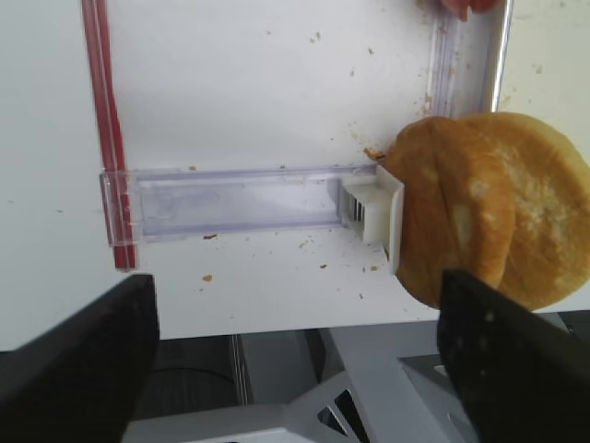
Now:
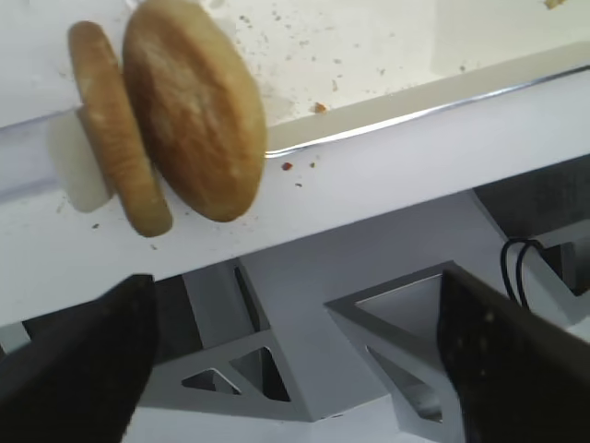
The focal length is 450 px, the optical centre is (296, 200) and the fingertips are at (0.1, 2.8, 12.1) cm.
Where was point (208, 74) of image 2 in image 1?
[579, 201]
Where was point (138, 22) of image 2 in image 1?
[489, 130]
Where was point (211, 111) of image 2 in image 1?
[559, 227]
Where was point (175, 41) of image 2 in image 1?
[545, 163]
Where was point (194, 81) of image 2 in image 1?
[553, 199]
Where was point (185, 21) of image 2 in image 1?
[564, 151]
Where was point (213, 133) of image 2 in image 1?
[551, 244]
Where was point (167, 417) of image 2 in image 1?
out of view
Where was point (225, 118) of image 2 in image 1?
[577, 238]
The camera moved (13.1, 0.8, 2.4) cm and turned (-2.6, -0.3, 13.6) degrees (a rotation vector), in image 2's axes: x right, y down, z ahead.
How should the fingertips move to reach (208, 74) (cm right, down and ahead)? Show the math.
In image 1: (579, 201)
Lens distortion: small
Without the rotation = (579, 201) rotated by (2.6, 0.3, -13.6) degrees = (573, 113)
Disparity in x = 573 - 208 = 365 px
Pixels from centre = 573 - 296 = 277 px
Depth = (focal length * move right - pixels from centre * move ahead) / disparity = (450 * 13.1 - 277 * 2.4) / 365 = (5895 - 664.8) / 365 = 5230.2 / 365 = 14.3 cm
Right of the camera = (x - centre x) * depth / focal length = (208 - 296) * 14.3 / 450 = -2.8 cm
Down from the camera = (y - centre y) * depth / focal length = (74 - 200) * 14.3 / 450 = -4.0 cm
Offset = (right, down, depth) - fingertips = (-2.8, -4.0, 14.3) - (0.1, 2.8, 12.1) = (-2.9, -6.8, 2.2) cm
Between the fingers? no
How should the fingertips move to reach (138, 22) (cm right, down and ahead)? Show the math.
In image 1: (489, 130)
Lens distortion: small
Without the rotation = (489, 130) rotated by (2.6, 0.3, -13.6) degrees = (469, 65)
Disparity in x = 469 - 138 = 331 px
Pixels from centre = 469 - 296 = 173 px
Depth = (focal length * move right - pixels from centre * move ahead) / disparity = (450 * 13.1 - 173 * 2.4) / 331 = (5895 - 415.2) / 331 = 5479.8 / 331 = 16.6 cm
Right of the camera = (x - centre x) * depth / focal length = (138 - 296) * 16.6 / 450 = -5.8 cm
Down from the camera = (y - centre y) * depth / focal length = (22 - 200) * 16.6 / 450 = -6.6 cm
Offset = (right, down, depth) - fingertips = (-5.8, -6.6, 16.6) - (0.1, 2.8, 12.1) = (-5.9, -9.4, 4.5) cm
Between the fingers? no
